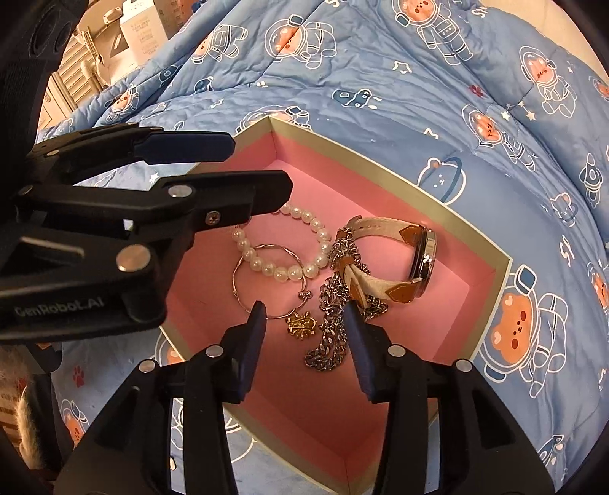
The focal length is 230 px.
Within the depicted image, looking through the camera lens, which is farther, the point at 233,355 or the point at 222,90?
the point at 222,90

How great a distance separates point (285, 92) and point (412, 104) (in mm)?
161

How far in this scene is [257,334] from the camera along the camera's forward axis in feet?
0.282

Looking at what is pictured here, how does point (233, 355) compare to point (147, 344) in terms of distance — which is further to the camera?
point (147, 344)

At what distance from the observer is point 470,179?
14.5 centimetres

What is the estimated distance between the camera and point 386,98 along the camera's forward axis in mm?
232

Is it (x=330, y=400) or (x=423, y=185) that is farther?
(x=423, y=185)

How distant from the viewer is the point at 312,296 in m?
0.143

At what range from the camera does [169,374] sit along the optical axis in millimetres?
59

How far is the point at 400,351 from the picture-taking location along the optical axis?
7.3 centimetres

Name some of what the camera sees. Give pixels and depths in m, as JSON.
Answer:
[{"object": "pink box", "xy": [491, 301], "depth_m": 0.089}, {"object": "gold charm", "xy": [302, 324], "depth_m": 0.135}]

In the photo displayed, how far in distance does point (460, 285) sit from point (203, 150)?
186 millimetres

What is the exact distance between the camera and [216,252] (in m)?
0.165

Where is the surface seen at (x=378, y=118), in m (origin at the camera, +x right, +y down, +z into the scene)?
(0.081, -0.137, 0.218)

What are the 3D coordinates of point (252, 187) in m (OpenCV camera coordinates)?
(-0.018, -0.021, 0.079)

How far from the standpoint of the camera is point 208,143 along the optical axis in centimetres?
11.6

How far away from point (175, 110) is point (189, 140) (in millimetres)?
270

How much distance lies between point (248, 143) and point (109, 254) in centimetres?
15.5
